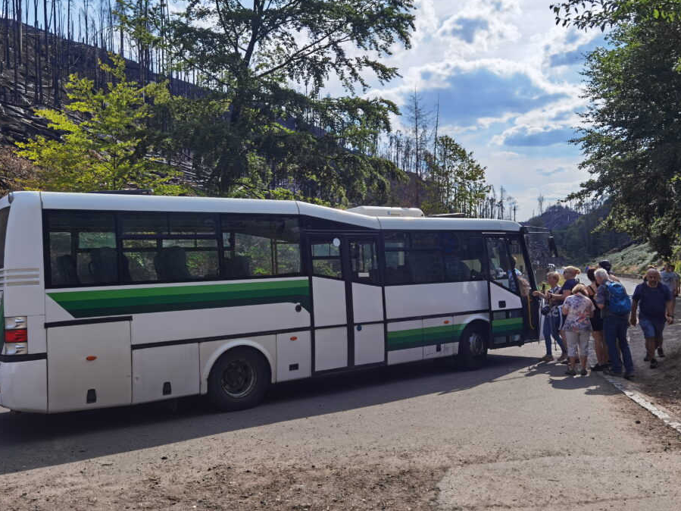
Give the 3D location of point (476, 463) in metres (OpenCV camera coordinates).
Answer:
(1.30, 2.00, 6.52)

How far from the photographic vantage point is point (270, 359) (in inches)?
389

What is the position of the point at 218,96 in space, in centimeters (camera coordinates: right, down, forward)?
(-404, -525, 2222)

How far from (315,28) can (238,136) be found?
254 inches

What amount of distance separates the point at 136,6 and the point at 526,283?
17099 mm

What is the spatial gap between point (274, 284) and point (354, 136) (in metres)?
14.5

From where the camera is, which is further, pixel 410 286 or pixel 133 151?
pixel 133 151

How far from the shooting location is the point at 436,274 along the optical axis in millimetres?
12636

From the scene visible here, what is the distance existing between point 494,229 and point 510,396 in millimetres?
4788

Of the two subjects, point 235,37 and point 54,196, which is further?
point 235,37

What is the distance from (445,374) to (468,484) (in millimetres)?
6888

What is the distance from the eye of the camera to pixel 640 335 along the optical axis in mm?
17819

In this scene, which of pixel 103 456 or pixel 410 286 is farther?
pixel 410 286

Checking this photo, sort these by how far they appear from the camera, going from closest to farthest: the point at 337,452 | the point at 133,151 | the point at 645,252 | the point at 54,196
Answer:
the point at 337,452, the point at 54,196, the point at 133,151, the point at 645,252

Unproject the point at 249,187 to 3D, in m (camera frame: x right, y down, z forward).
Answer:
(-3.08, -2.30, 22.81)

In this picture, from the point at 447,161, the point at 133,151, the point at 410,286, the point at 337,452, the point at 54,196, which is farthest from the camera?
the point at 447,161

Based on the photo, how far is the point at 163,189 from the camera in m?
20.4

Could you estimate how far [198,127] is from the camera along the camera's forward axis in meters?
20.6

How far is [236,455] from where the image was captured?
700 centimetres

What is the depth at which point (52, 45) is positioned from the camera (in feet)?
212

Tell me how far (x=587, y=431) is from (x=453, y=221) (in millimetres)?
6045

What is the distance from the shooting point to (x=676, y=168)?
22.1 meters

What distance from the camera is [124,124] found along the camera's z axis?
2090 cm
